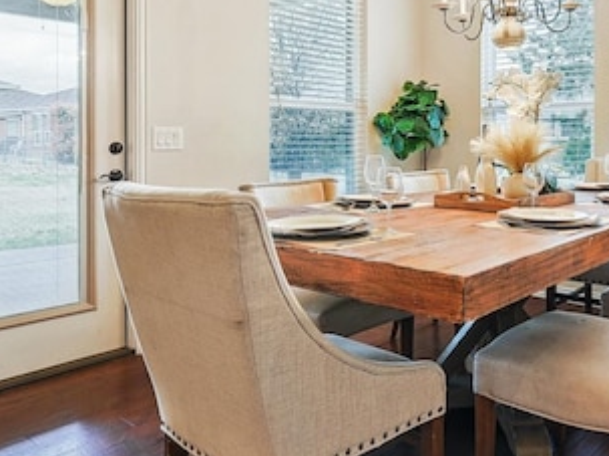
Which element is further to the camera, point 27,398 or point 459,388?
point 27,398

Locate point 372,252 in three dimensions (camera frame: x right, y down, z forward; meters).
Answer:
(0.17, 0.05, 1.47)

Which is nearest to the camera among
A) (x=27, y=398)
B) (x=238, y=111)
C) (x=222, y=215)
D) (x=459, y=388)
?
(x=222, y=215)

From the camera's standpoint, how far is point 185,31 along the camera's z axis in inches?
133

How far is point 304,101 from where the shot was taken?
4.07 metres

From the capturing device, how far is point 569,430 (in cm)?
229

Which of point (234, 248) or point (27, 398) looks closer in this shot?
point (234, 248)

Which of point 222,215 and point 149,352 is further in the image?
point 149,352

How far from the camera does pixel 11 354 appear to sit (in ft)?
10.2

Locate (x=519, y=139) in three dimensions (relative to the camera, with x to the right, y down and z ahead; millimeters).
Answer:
(766, -312, 2106)

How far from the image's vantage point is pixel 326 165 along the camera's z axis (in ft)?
14.1

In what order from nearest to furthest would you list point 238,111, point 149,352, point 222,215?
point 222,215 < point 149,352 < point 238,111

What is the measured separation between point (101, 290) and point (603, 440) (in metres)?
2.38

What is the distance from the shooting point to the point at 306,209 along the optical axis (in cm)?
226

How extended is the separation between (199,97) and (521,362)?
94.2 inches

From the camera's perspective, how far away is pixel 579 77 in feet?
12.4

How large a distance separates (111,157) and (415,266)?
7.63 feet

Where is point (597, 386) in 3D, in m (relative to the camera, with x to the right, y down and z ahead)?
(0.74, 0.40, 1.52)

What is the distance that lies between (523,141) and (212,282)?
4.42 ft

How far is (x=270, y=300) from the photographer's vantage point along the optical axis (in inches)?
47.8

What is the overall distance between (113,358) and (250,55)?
5.79 feet

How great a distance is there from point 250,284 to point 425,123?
11.1ft

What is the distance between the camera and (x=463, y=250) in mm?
1461
